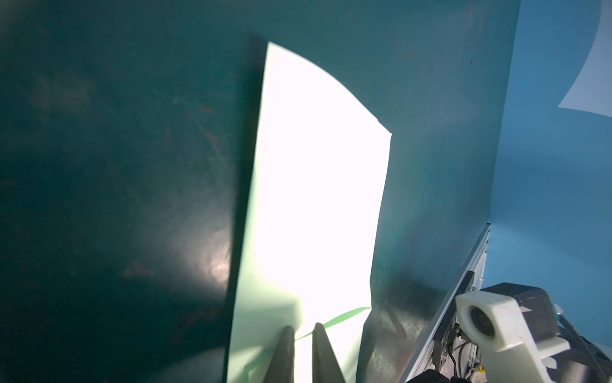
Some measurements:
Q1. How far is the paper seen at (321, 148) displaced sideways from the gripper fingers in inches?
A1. Right by 0.4 in

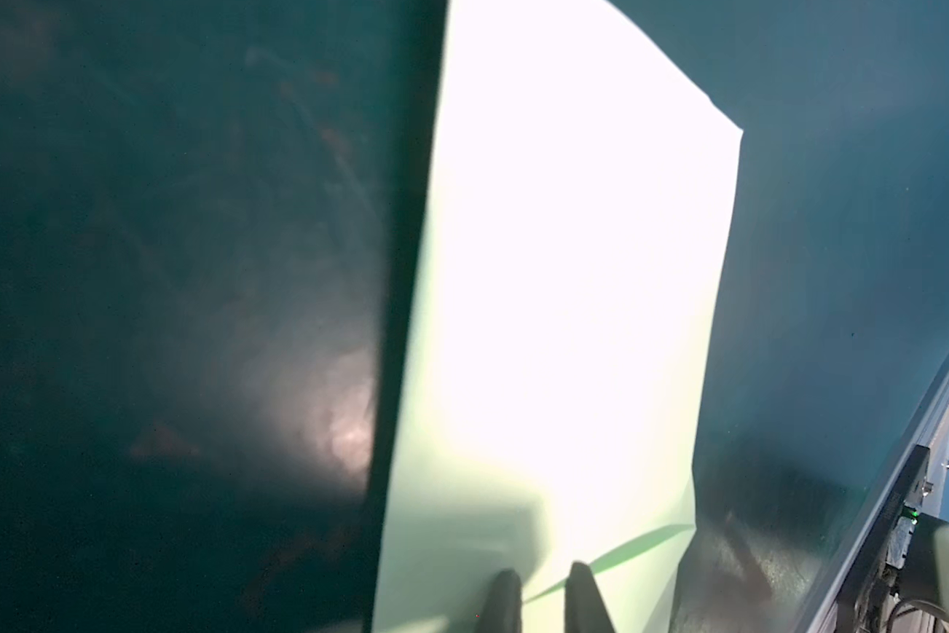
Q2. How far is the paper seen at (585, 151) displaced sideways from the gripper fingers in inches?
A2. Right by 0.4 in

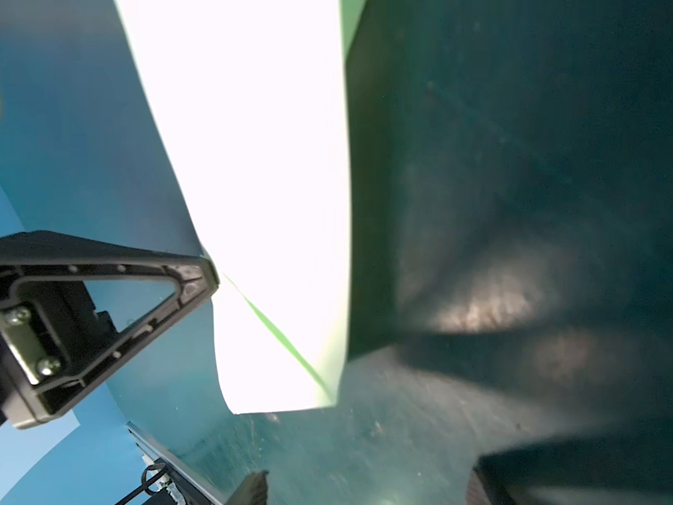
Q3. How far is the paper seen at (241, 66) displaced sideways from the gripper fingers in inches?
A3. Left by 1.0 in

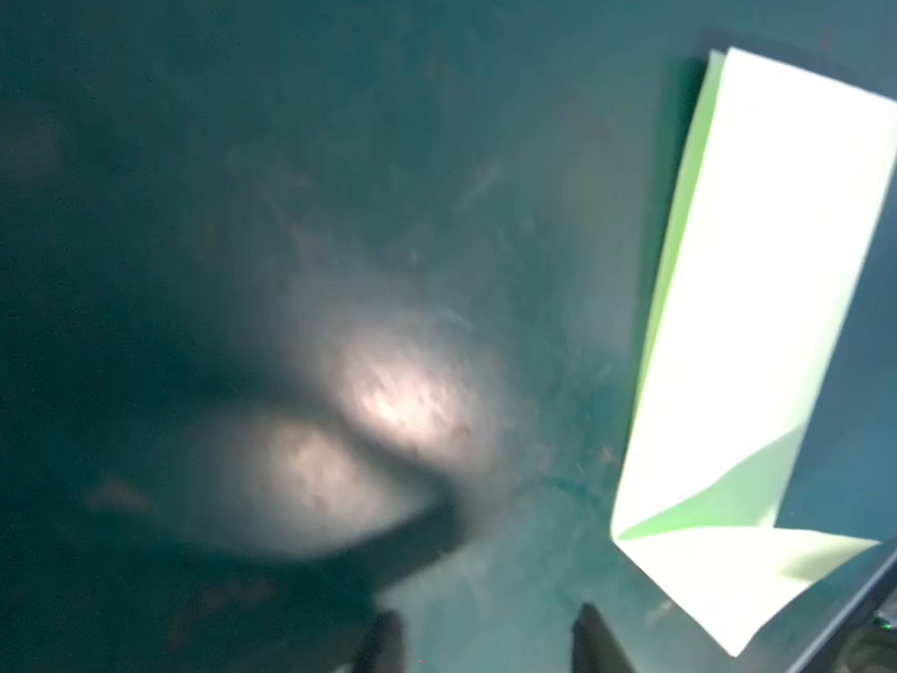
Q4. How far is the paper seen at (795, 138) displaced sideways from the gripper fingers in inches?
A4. Right by 3.2 in

